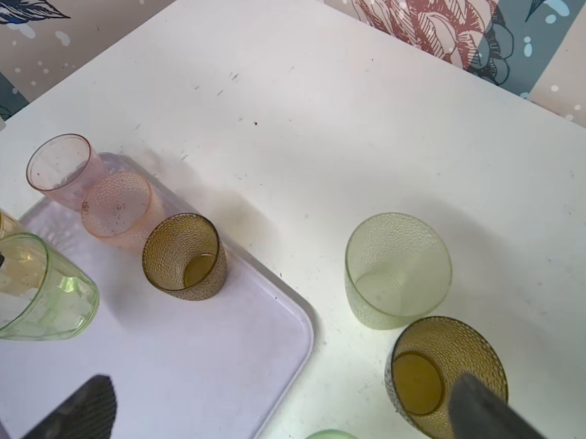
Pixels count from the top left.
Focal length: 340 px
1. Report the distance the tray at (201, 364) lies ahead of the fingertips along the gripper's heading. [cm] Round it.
About 18 cm.
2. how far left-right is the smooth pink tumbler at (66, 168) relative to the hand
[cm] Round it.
27 cm left.
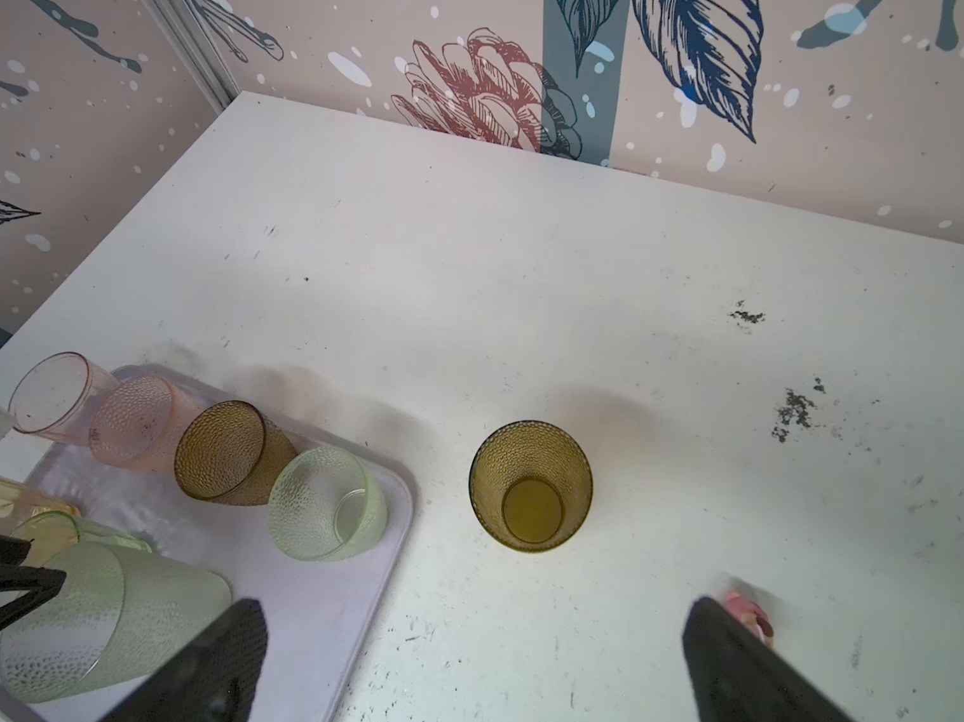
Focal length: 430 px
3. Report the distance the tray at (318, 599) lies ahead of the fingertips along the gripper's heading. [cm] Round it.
About 17 cm.
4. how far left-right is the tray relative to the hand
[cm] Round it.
12 cm left.
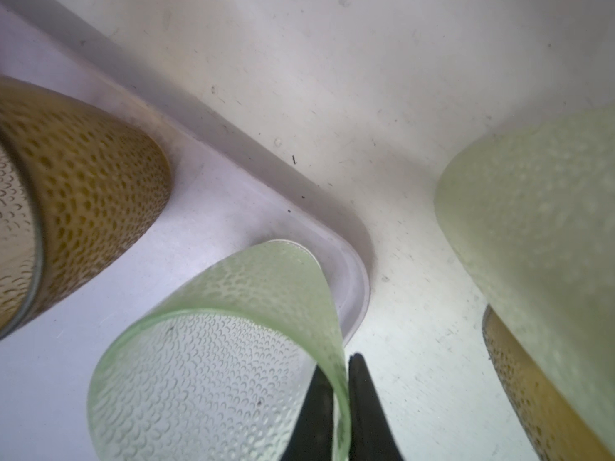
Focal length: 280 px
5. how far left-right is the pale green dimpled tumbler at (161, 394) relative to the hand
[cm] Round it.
6 cm left.
